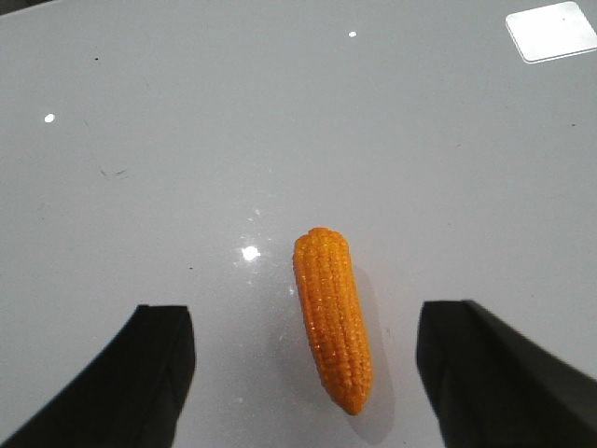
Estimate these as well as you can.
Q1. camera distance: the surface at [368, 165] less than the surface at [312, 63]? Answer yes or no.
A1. yes

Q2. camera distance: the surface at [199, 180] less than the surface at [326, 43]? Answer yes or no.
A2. yes

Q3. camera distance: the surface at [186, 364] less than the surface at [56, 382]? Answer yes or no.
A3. yes

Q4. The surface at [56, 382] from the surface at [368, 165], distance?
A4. Approximately 330 millimeters.

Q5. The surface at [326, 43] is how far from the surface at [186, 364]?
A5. ~502 millimeters

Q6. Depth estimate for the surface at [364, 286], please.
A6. Looks like 374 millimeters.

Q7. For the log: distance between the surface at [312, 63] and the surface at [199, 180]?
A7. approx 191 millimeters

